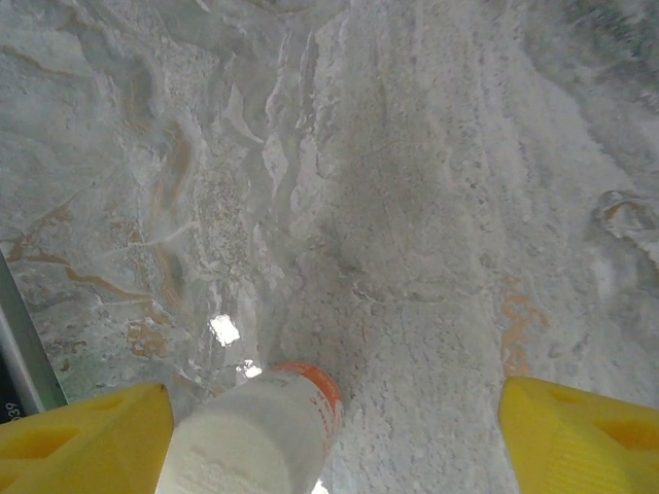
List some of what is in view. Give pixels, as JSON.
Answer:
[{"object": "orange-red band", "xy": [326, 384]}]

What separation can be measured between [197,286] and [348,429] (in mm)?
100

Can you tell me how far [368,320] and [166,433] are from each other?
0.109 meters

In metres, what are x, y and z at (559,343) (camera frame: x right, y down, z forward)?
(0.099, 0.041, 0.172)

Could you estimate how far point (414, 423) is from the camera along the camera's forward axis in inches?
6.93

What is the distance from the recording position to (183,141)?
8.45 inches

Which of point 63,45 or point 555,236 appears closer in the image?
point 555,236

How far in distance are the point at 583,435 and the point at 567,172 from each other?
0.487ft

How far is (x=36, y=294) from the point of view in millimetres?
217

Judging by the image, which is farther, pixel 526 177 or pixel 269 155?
pixel 269 155

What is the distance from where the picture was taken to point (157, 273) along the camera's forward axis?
20.6 cm

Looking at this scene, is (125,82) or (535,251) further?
(125,82)

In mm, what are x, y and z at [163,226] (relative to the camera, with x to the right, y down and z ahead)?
(-88, -11, 209)

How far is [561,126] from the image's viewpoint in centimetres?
18.4

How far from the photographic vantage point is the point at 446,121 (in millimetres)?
193

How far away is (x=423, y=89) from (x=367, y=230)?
7.5 centimetres

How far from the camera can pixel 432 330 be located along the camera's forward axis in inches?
7.11

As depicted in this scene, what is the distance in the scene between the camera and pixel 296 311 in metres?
0.191
